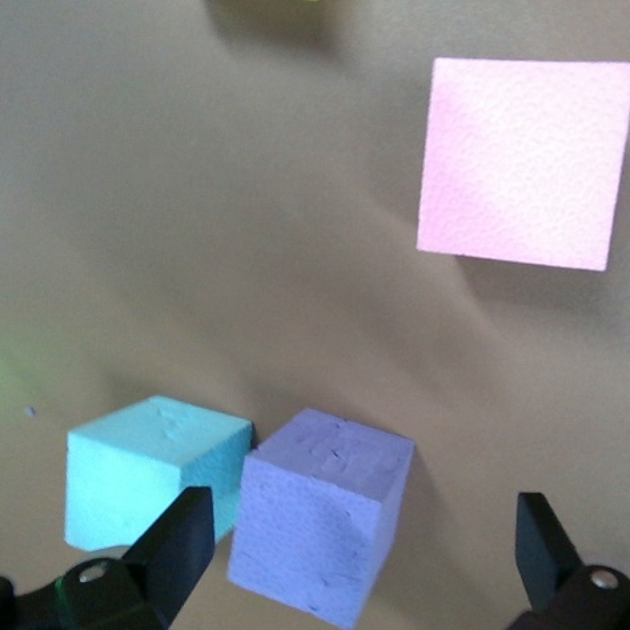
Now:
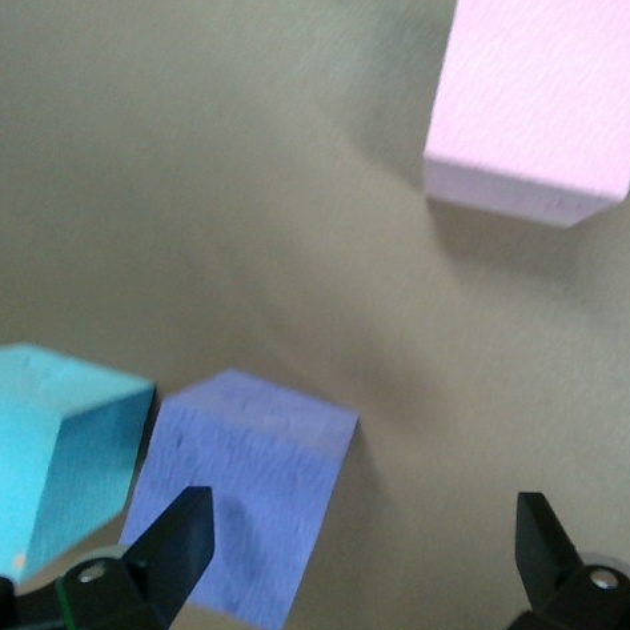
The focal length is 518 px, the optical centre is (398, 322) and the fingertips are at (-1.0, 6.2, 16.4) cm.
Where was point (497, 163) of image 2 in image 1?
[481, 249]
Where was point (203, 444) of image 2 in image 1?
[278, 487]
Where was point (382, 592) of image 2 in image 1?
[453, 588]
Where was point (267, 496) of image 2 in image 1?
[329, 527]
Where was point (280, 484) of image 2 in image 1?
[338, 519]
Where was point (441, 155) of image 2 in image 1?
[431, 247]
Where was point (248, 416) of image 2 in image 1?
[312, 461]
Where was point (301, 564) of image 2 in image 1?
[362, 578]
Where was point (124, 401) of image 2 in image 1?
[228, 442]
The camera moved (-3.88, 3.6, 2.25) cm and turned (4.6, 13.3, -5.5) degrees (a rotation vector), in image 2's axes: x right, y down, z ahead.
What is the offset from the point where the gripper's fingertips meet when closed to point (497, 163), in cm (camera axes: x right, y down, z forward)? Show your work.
Match in image 1: (481, 249)
Lens distortion: small
Without the rotation = (481, 249) rotated by (-4.6, -13.3, 5.5) degrees = (364, 294)
Parallax in x = 364 - 497 = -133 px
Pixels from centre = 364 - 398 = -34 px
Depth = (focal length × move right - pixels from centre × move ahead) / parallax = (518 × (-3.88) - (-34) × 2.25) / (-133) = (-2009.84 - (-76.5)) / (-133) = -1933.34 / (-133) = 14.5 cm
Right of the camera = (x - centre x) × depth / focal length = (497 - 398) × 14.5 / 518 = 2.8 cm
Down from the camera = (y - centre y) × depth / focal length = (163 - 322) × 14.5 / 518 = -4.5 cm
Offset = (right, down, depth) - fingertips = (2.8, -4.5, 14.5) - (-1.0, 6.2, 16.4) = (3.8, -10.7, -1.9) cm
Between the fingers? no
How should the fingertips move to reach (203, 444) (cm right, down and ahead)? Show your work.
Match in image 1: (278, 487)
Lens distortion: small
Without the rotation = (278, 487) rotated by (-4.6, -13.3, 5.5) degrees = (115, 532)
Parallax in x = 115 - 203 = -88 px
Pixels from centre = 115 - 398 = -283 px
Depth = (focal length × move right - pixels from centre × move ahead) / parallax = (518 × (-3.88) - (-283) × 2.25) / (-88) = (-2009.84 - (-636.75)) / (-88) = -1373.09 / (-88) = 15.6 cm
Right of the camera = (x - centre x) × depth / focal length = (203 - 398) × 15.6 / 518 = -5.9 cm
Down from the camera = (y - centre y) × depth / focal length = (444 - 322) × 15.6 / 518 = 3.7 cm
Offset = (right, down, depth) - fingertips = (-5.9, 3.7, 15.6) - (-1.0, 6.2, 16.4) = (-4.9, -2.5, -0.8) cm
Between the fingers? no
